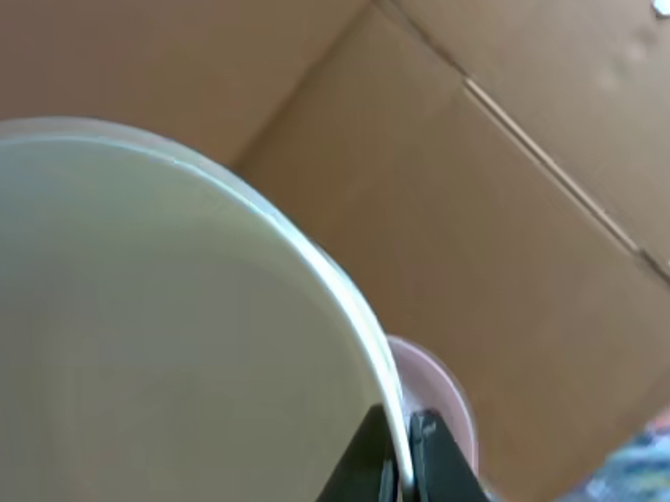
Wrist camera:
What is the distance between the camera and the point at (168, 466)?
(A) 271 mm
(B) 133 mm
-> B
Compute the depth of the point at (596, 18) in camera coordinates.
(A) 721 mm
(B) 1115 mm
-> A
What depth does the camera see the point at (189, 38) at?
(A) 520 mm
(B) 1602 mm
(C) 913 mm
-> A
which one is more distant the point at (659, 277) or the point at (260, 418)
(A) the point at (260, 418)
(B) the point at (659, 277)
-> B
